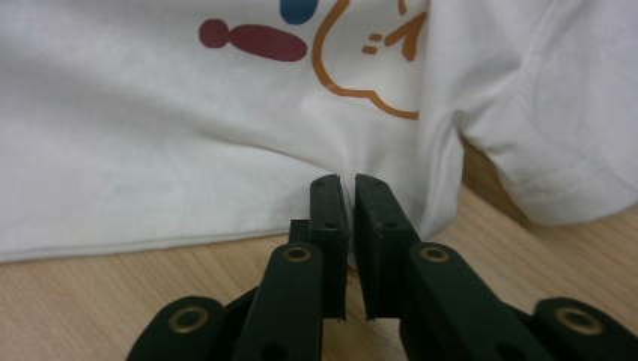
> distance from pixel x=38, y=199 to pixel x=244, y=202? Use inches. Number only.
2.3
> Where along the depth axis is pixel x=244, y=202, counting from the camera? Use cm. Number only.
9.6
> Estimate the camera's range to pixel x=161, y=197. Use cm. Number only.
9.6
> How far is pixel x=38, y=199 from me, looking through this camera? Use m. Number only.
0.093
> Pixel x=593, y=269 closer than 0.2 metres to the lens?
yes
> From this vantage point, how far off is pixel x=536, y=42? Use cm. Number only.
11.0
